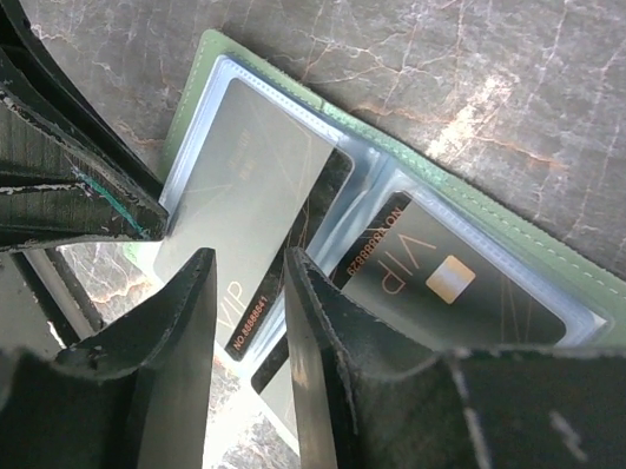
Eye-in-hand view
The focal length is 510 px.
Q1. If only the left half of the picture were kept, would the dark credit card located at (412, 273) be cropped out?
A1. Yes

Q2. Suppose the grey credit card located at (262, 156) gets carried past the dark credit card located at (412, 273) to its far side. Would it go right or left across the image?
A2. Right

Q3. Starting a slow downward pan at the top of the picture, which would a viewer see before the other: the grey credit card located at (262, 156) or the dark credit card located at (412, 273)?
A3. The grey credit card

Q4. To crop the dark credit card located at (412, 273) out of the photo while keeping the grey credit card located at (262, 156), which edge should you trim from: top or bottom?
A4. Bottom

